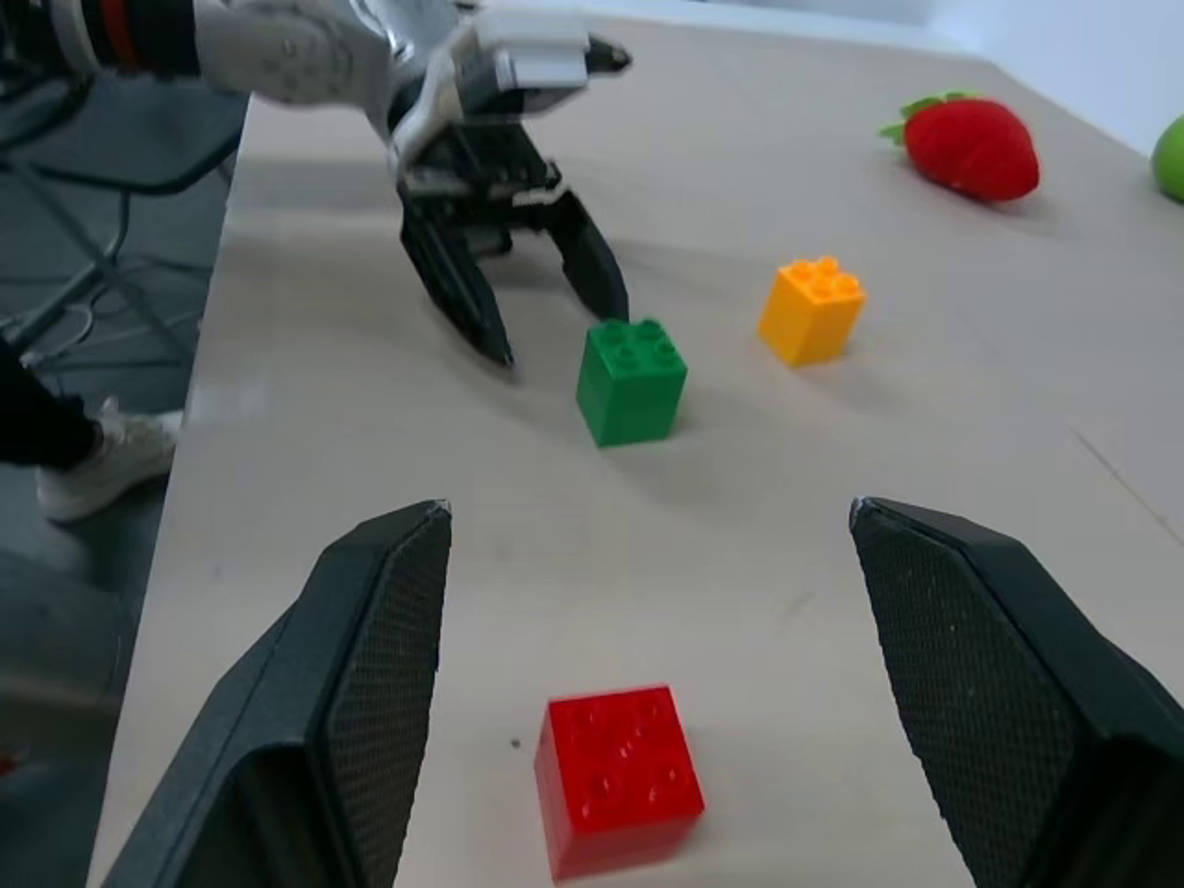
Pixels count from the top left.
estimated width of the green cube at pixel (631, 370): 4.1 cm
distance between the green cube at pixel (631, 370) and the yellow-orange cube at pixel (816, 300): 11.1 cm
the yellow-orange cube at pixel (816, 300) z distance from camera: 33.0 cm
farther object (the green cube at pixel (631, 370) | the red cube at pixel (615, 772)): the green cube
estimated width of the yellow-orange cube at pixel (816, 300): 4.1 cm
